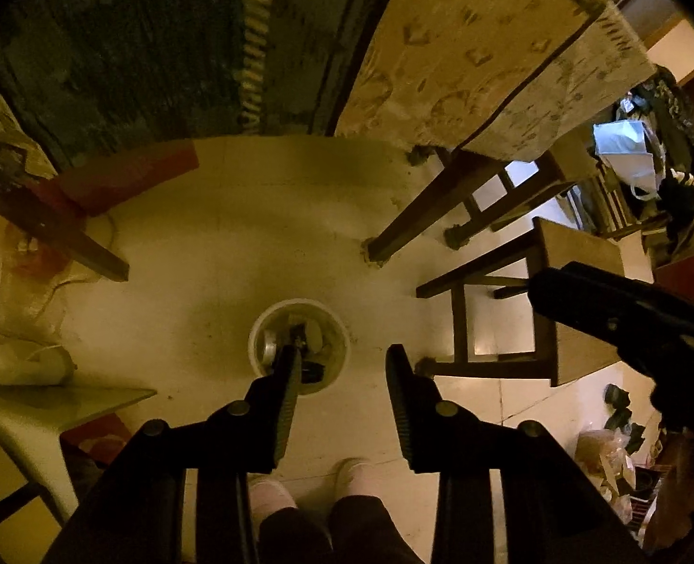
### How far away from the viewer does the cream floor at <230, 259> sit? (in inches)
Approx. 26.3 inches.

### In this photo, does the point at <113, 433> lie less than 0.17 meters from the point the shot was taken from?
Nope.

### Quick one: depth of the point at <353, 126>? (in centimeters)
Approx. 21.5 centimeters.

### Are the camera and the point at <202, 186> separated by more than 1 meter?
Nope.

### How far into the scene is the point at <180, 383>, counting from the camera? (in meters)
Approx. 0.566 meters.

